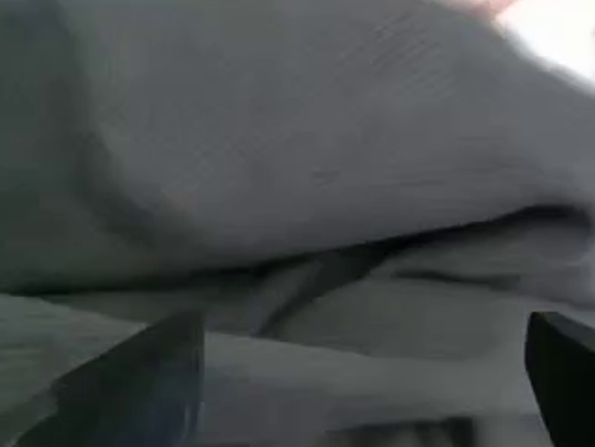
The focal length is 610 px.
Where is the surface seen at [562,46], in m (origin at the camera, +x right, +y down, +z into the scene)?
(0.098, -0.065, 0.221)

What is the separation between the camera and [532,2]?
0.22 metres

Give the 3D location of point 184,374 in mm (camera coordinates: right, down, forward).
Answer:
(-17, 23, 94)

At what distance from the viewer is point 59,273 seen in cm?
21.0

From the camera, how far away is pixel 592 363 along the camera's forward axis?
0.286 ft

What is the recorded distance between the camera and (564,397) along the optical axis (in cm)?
9.6

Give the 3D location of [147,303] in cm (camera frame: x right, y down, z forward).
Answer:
(-5.5, 2.9, 22.2)

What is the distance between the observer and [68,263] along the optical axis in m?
0.21

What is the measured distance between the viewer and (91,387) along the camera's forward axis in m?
0.07

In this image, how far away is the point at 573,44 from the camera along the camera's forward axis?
22.3cm

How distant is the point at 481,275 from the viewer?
0.690 feet

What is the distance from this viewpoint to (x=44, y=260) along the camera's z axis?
0.21 meters
